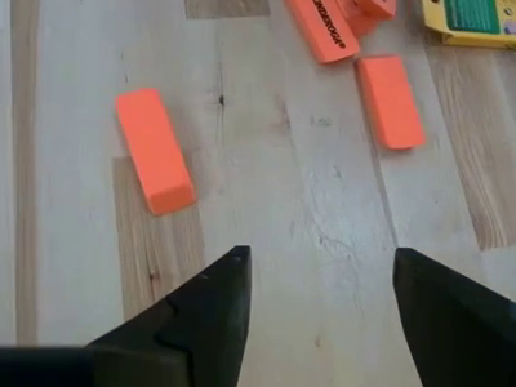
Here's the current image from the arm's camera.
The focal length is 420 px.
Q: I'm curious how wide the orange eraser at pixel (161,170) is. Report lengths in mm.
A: Around 20 mm
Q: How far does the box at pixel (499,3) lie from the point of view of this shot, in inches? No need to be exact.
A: Around 10 in
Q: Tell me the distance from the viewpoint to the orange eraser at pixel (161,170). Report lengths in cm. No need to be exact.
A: Around 19 cm
